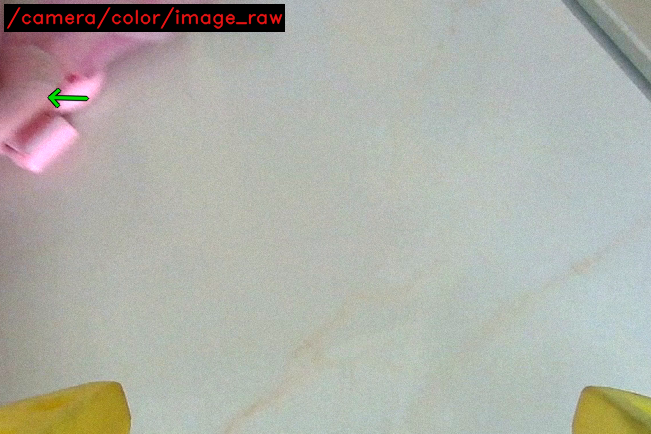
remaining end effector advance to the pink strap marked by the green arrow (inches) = 5
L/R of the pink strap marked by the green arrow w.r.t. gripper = left
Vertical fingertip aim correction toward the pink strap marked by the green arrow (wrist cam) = up
